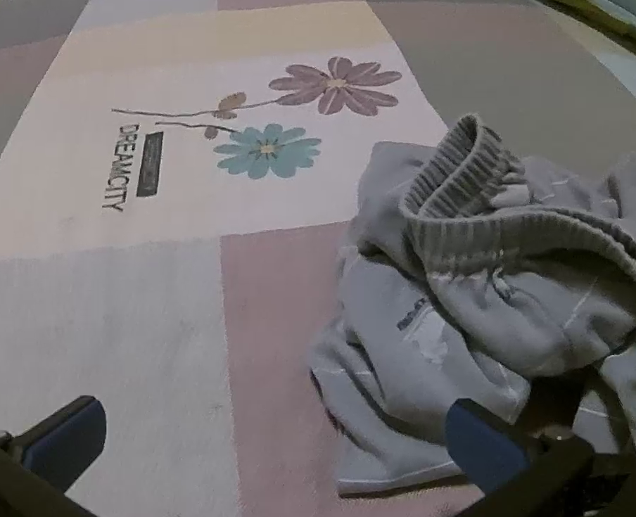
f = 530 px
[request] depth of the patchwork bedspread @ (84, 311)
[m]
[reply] Roughly 0.257 metres
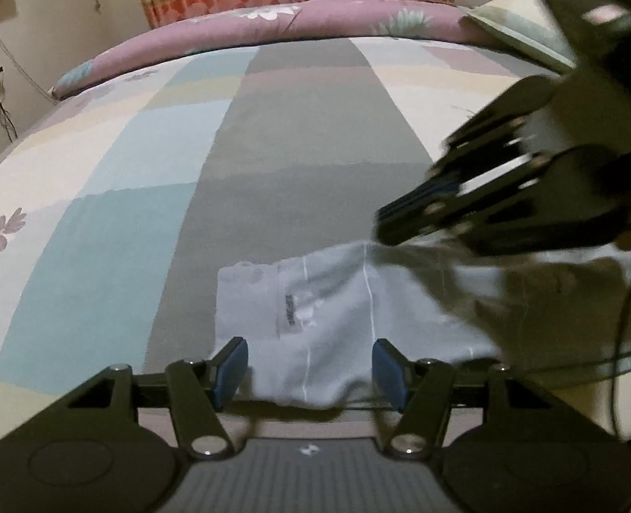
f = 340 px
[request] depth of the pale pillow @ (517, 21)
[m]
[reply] Roughly 0.642 metres
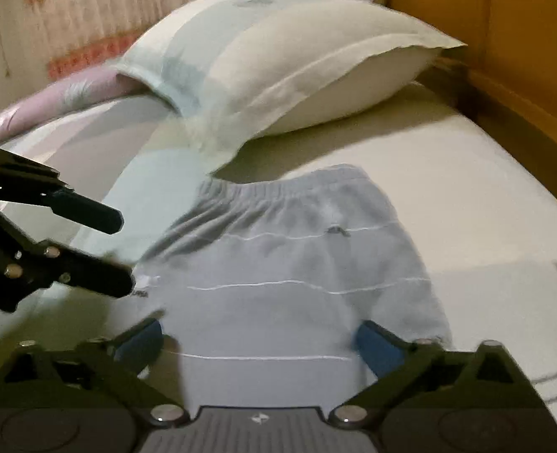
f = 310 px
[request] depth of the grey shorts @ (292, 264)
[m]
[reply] Roughly 0.189 metres
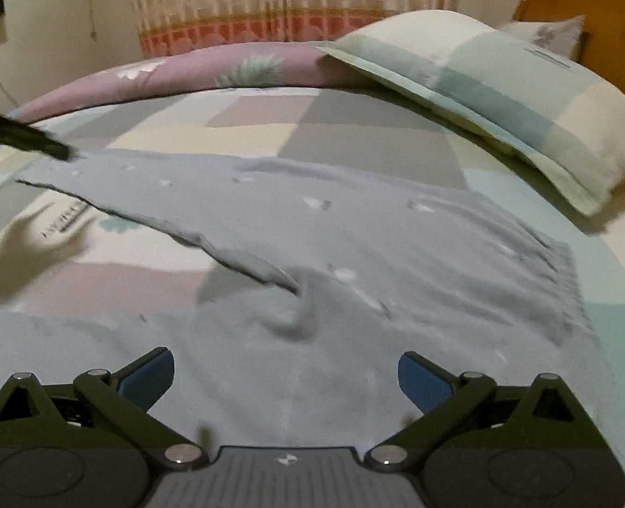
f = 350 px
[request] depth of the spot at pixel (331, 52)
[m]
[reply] Roughly 0.726 metres
